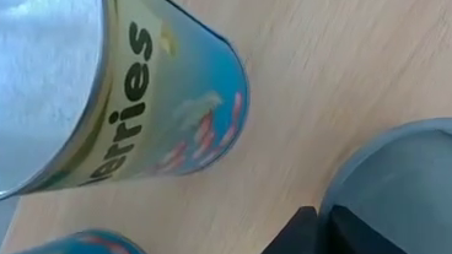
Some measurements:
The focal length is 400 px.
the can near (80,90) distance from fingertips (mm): 67
